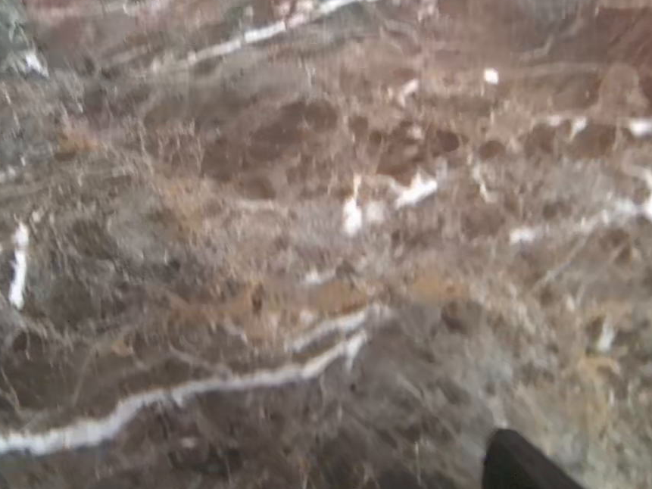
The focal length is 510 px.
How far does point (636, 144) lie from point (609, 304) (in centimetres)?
7.1

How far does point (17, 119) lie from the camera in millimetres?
253

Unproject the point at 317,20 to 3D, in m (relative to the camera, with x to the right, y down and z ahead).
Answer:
(-0.005, -0.118, 0.278)

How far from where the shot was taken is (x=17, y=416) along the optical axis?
0.184 meters

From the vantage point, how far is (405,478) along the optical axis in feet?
0.581

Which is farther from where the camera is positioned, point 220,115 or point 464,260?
point 220,115

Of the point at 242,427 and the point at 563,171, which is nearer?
the point at 242,427

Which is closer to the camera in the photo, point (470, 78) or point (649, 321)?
point (649, 321)

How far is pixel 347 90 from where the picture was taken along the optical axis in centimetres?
25.3

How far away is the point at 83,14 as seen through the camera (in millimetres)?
294

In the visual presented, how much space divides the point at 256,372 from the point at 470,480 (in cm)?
7.3

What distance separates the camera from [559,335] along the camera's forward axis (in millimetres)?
197

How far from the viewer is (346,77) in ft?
0.845

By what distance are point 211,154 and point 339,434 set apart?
0.126 meters

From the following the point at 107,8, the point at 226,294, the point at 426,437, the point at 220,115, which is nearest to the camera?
the point at 426,437

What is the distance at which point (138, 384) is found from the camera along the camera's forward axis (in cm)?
18.9

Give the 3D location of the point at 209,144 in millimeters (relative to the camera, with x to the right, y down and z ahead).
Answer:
(-58, -46, 240)

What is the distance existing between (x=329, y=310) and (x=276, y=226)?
0.135 ft

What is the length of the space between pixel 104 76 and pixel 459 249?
0.205 metres

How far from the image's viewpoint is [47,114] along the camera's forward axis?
254 millimetres

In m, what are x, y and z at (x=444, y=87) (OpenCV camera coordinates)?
(0.054, -0.072, 0.251)

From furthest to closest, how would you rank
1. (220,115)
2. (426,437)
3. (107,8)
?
(107,8) > (220,115) > (426,437)

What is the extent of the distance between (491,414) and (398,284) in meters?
0.049
